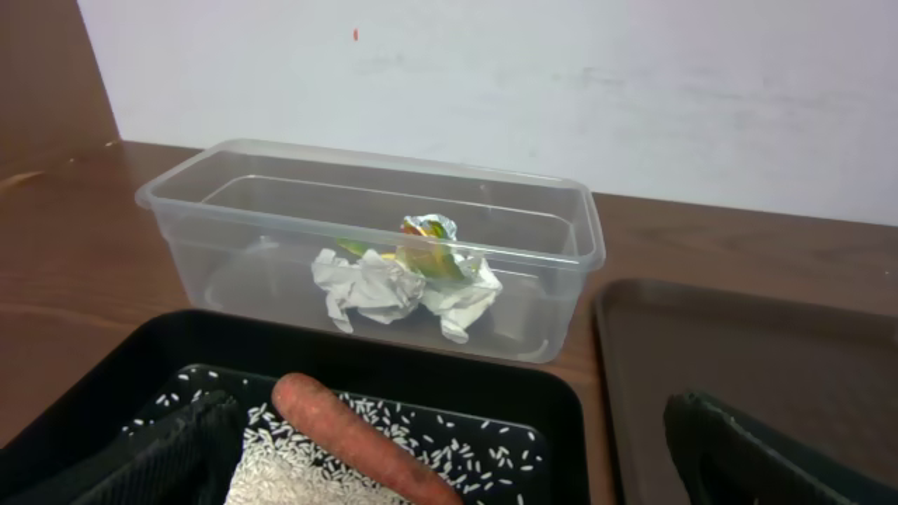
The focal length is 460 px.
(1) What is the distance that the fingertips are from the black tray at column 469, row 390? A rough figure will do.
Solution: about 20 centimeters
